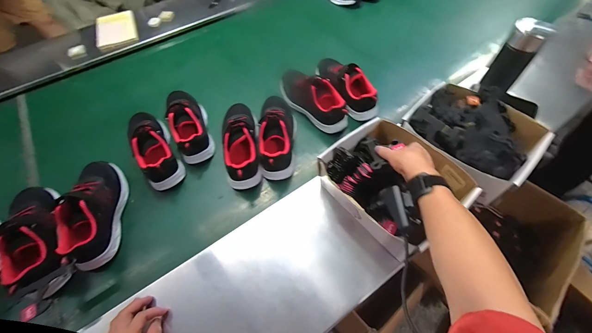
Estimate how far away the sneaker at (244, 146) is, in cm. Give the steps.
Edge pixels: (235, 103), (245, 189)
Actual span parallel to the image plane ≈ 20.6 cm
Span in pixels = sqrt((245 - 235)^2 + (189 - 103)^2) = 87 px
Focal length ≈ 260 px
Depth = focal length * actual span / span in pixels = 260 * 20.6 / 87 = 61.6 cm
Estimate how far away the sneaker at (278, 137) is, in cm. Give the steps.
Edge pixels: (276, 95), (275, 180)
Actual span parallel to the image plane ≈ 20.6 cm
Span in pixels = sqrt((276 - 275)^2 + (180 - 95)^2) = 85 px
Depth = focal length * actual span / span in pixels = 260 * 20.6 / 85 = 63.0 cm
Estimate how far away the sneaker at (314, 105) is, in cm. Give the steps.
Edge pixels: (282, 74), (347, 126)
Actual span parallel to the image plane ≈ 22.0 cm
Span in pixels = sqrt((347 - 282)^2 + (126 - 74)^2) = 83 px
Depth = focal length * actual span / span in pixels = 260 * 22.0 / 83 = 68.9 cm
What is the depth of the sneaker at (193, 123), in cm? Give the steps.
Edge pixels: (177, 90), (202, 162)
Actual span parallel to the image plane ≈ 19.4 cm
Span in pixels = sqrt((202 - 177)^2 + (162 - 90)^2) = 76 px
Depth = focal length * actual span / span in pixels = 260 * 19.4 / 76 = 66.4 cm
